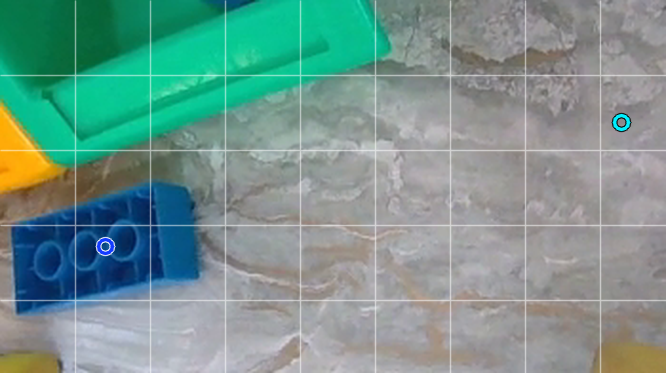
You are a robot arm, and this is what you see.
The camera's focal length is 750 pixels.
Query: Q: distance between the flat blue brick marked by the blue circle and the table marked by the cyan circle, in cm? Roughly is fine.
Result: 17
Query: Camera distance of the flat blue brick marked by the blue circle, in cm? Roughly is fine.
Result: 25
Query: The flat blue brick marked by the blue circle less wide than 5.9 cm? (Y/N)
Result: Y
